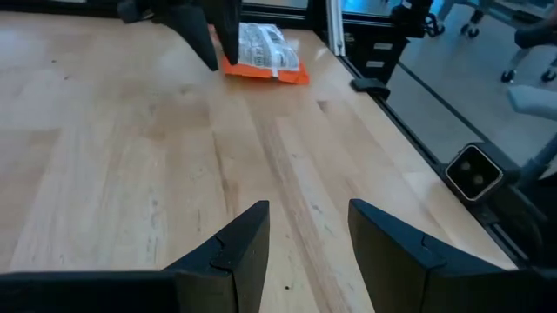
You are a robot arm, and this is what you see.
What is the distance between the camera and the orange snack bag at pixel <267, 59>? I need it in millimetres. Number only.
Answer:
378
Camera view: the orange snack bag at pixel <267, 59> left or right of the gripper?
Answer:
left
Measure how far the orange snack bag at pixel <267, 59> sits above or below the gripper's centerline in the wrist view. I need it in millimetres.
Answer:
53 up
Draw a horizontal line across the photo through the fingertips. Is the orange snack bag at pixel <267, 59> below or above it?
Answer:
above
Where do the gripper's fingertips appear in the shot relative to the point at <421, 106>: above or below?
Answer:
below
